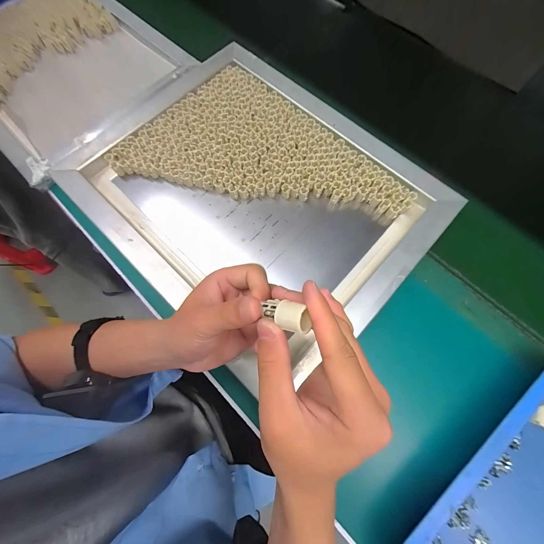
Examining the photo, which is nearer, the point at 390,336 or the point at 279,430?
the point at 279,430

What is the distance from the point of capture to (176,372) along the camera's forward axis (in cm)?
37.4

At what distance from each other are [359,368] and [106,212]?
1.302 feet

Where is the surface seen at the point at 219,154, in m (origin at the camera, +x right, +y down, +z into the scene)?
(-0.088, -0.196, 0.381)

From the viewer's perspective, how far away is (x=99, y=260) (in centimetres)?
74.7

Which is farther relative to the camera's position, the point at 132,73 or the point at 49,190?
the point at 132,73

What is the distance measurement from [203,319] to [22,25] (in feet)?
2.71

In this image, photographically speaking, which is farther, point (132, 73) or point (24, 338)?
point (132, 73)

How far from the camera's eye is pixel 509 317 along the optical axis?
330 millimetres

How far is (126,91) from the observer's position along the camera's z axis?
1.583 ft

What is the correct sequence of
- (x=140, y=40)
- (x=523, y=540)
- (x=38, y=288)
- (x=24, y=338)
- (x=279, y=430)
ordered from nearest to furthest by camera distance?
(x=279, y=430)
(x=24, y=338)
(x=523, y=540)
(x=140, y=40)
(x=38, y=288)

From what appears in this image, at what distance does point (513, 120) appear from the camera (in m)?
0.69

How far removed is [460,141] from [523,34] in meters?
0.34

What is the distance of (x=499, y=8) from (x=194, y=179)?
97.6 cm

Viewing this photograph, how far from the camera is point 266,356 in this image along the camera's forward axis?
141 millimetres

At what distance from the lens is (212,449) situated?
0.33 meters

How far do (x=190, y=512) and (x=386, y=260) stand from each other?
1.288 feet

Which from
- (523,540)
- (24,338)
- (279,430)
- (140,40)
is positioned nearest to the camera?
(279,430)

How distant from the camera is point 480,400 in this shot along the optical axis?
292 mm

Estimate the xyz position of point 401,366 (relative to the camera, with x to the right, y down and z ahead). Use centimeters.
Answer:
(18.7, 13.7, 33.1)

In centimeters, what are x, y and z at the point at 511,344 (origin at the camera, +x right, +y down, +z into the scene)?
(32.1, 9.7, 30.7)

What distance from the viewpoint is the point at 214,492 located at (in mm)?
310

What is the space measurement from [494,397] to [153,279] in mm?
467
